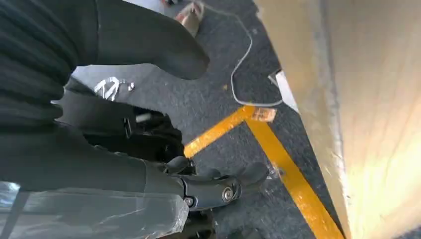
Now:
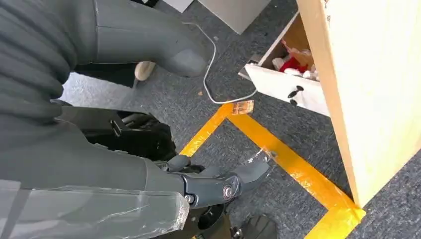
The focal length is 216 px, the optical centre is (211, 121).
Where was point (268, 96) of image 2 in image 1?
[293, 111]
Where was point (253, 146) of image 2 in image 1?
[263, 158]
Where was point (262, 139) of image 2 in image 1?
[274, 153]
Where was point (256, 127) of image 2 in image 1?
[271, 139]
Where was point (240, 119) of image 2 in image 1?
[258, 126]
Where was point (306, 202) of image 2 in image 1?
[301, 231]
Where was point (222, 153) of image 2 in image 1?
[231, 156]
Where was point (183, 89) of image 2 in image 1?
[209, 78]
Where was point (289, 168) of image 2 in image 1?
[293, 191]
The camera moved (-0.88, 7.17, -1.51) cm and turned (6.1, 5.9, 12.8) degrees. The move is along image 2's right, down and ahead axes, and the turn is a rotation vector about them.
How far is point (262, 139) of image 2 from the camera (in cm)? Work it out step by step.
Match in image 1: (274, 153)
Lens distortion: small
Without the rotation = (274, 153) rotated by (-6.1, -5.9, -12.8) degrees = (260, 163)
Disparity in y = 163 - 139 = 24 px
Pixels from centre = 163 - 121 = 42 px
Depth = (focal length · move down - pixels from centre · move ahead) / disparity = (216 · 7.17 - 42 · (-1.51)) / 24 = (1548.72 - (-63.42)) / 24 = 1612.14 / 24 = 67.2 cm
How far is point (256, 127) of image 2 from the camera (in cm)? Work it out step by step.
Match in image 1: (271, 139)
Lens distortion: small
Without the rotation = (271, 139) rotated by (-6.1, -5.9, -12.8) degrees = (253, 150)
Disparity in y = 150 - 127 = 23 px
Pixels from centre = 150 - 121 = 29 px
Depth = (focal length · move down - pixels from centre · move ahead) / disparity = (216 · 7.17 - 29 · (-1.51)) / 23 = (1548.72 - (-43.79)) / 23 = 1592.51 / 23 = 69.2 cm
